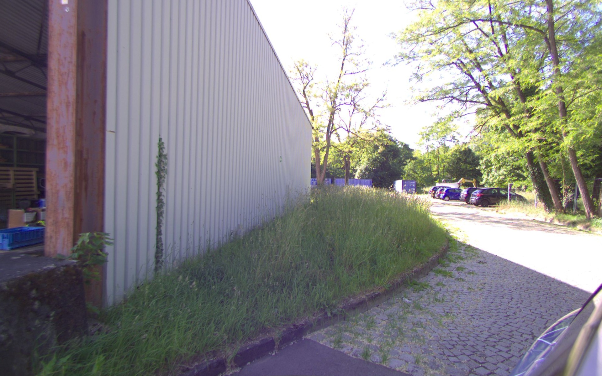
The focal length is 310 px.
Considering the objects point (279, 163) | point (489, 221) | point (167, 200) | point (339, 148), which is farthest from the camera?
point (339, 148)

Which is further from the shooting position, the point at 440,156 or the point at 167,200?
the point at 440,156

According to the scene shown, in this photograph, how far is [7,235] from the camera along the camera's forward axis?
2.84m

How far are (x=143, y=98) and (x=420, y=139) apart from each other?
246ft

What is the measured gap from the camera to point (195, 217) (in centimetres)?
490

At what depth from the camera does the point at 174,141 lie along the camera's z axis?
427cm

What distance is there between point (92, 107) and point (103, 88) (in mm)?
210

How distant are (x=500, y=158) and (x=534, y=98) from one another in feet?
133

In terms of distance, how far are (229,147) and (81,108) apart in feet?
10.8

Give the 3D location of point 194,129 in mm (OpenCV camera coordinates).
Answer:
(-1567, -813, 4750)

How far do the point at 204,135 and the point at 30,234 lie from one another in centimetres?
264

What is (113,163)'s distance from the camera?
3217 millimetres

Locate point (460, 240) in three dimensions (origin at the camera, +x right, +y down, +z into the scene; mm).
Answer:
(4990, 1656, 9518)

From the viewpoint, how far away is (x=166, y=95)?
4057 millimetres

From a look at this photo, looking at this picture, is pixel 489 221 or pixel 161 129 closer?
pixel 161 129

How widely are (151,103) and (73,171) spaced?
1.30 m

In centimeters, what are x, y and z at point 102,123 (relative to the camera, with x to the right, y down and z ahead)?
(-192, -58, 307)

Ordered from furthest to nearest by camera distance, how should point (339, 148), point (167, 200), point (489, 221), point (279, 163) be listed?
point (339, 148) > point (489, 221) > point (279, 163) > point (167, 200)

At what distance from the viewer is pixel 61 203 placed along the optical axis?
109 inches

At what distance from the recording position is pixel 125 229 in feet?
11.1

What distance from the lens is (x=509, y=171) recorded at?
145 feet

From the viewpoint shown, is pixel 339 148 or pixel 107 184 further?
pixel 339 148

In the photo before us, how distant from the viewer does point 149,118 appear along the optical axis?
3.75 metres
